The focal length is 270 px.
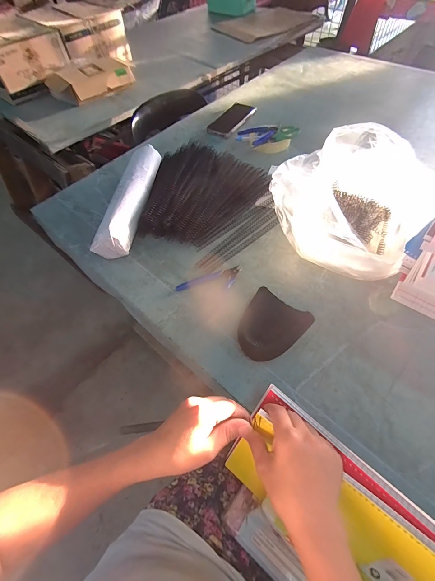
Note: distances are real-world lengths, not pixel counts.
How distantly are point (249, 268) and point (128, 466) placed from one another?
358 mm

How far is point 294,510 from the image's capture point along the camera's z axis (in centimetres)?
25.1

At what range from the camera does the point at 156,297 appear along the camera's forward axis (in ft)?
1.642

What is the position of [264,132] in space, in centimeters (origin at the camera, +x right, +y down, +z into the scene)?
(12.9, -43.4, 75.4)

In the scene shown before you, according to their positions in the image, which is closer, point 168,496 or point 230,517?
point 230,517

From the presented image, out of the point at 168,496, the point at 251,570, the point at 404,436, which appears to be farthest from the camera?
the point at 168,496

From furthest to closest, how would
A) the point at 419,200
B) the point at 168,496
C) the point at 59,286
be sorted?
the point at 59,286
the point at 419,200
the point at 168,496

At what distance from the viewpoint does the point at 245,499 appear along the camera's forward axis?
0.437m

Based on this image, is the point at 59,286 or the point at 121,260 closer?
the point at 121,260

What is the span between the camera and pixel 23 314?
158.7 centimetres

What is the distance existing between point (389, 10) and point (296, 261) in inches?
83.83

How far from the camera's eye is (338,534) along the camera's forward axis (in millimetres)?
243

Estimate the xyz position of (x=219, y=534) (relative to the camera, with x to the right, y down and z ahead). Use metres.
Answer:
(0.003, 0.369, 0.415)

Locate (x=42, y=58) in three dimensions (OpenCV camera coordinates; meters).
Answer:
(-0.860, -1.139, 1.348)

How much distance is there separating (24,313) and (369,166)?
1.807m

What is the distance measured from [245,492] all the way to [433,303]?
42.3 cm

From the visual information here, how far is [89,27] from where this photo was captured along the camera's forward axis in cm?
144.2

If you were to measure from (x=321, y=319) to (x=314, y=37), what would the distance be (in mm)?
2580

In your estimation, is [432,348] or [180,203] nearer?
[432,348]

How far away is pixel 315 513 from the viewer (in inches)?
9.70

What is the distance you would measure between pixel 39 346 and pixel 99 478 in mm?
1443

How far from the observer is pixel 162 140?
2.594ft

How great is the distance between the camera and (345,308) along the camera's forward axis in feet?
1.512
